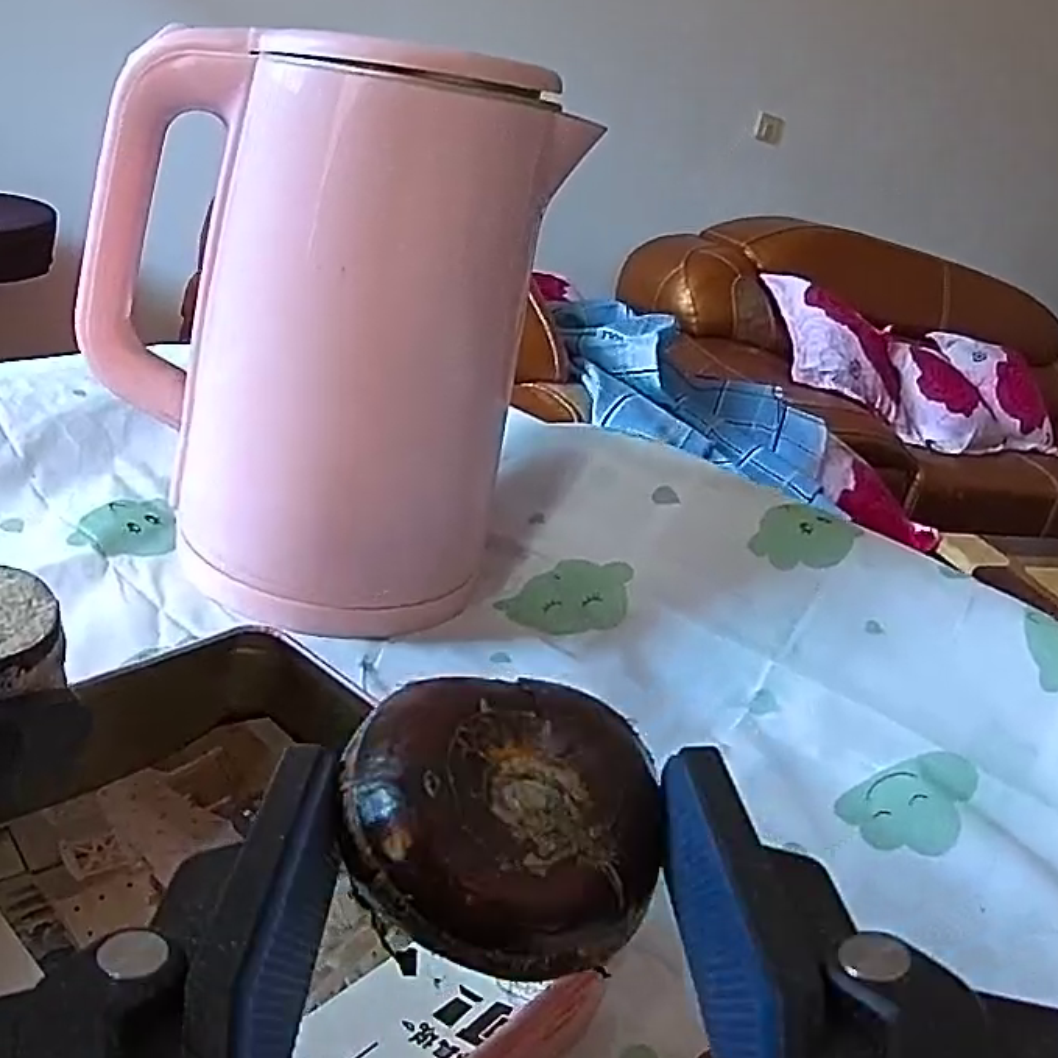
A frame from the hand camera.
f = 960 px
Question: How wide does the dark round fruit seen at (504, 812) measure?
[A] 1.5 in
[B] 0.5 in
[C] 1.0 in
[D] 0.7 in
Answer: A

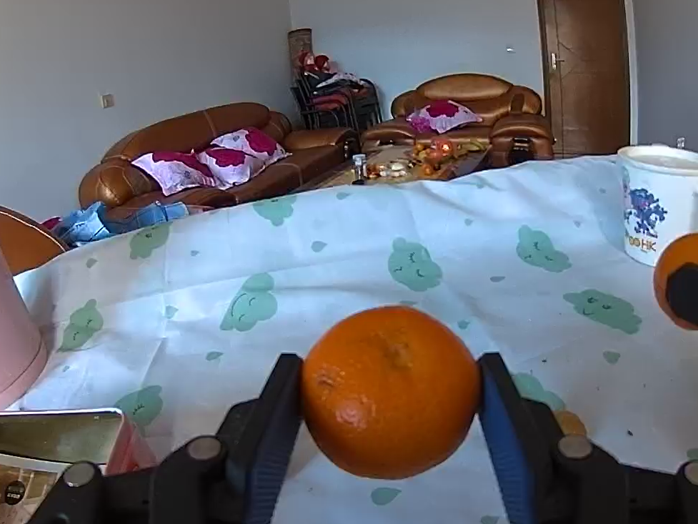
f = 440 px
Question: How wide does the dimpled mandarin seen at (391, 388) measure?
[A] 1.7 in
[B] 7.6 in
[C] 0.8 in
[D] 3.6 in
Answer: A

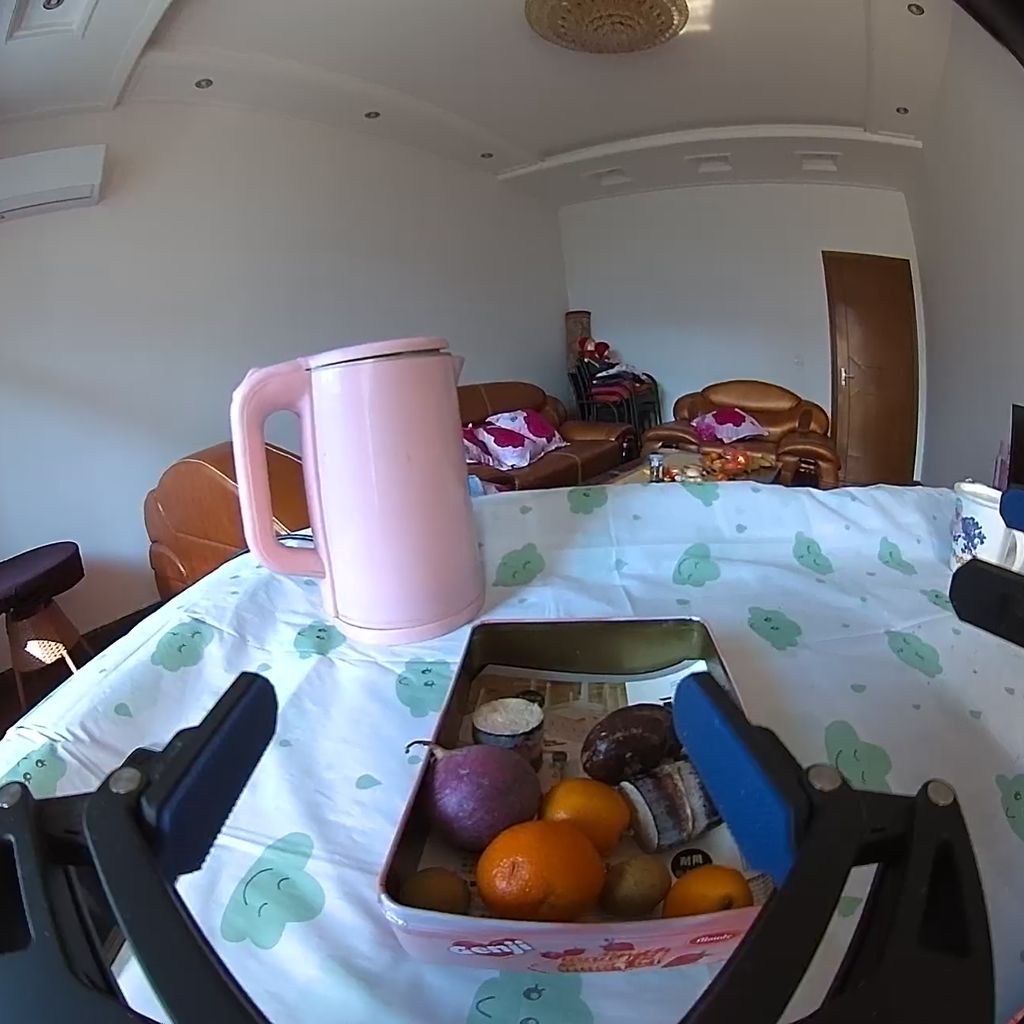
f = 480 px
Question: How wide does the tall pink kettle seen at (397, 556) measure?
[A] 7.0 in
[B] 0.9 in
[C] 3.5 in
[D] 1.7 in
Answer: A

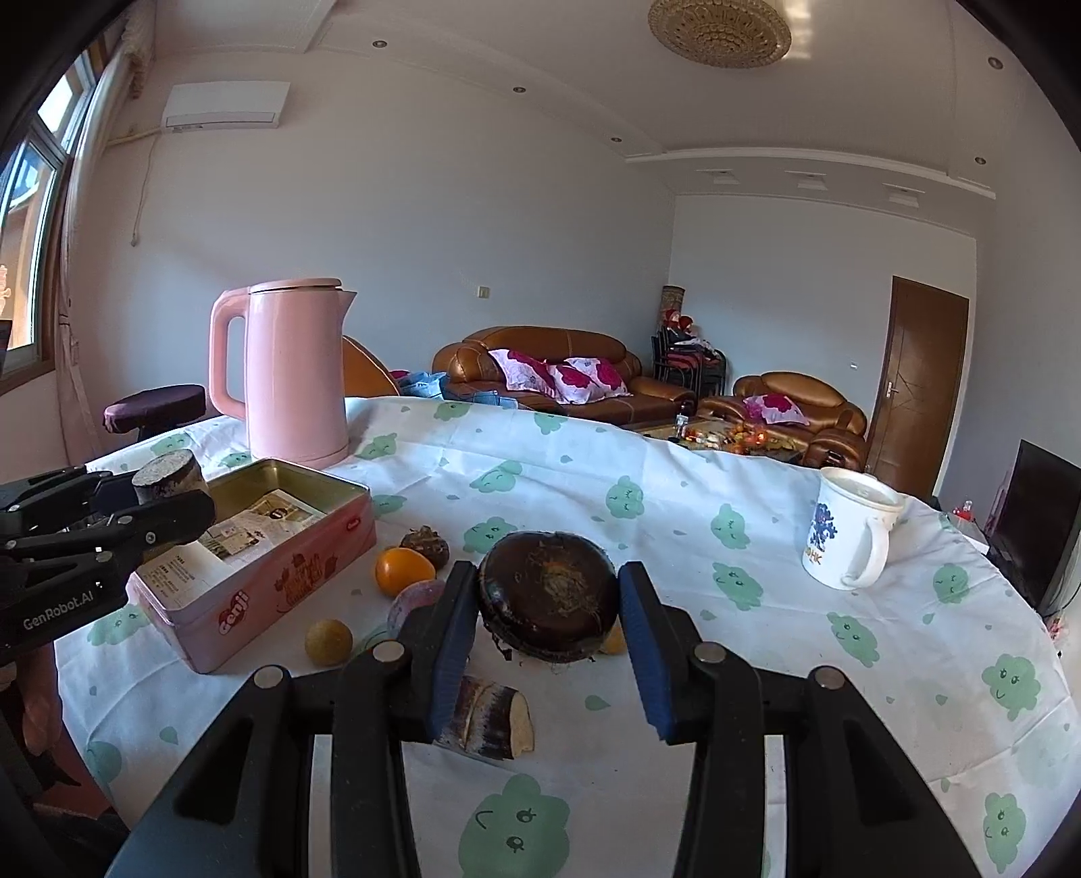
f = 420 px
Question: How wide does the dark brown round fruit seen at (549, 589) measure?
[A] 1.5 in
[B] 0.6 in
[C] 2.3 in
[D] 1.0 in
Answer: A

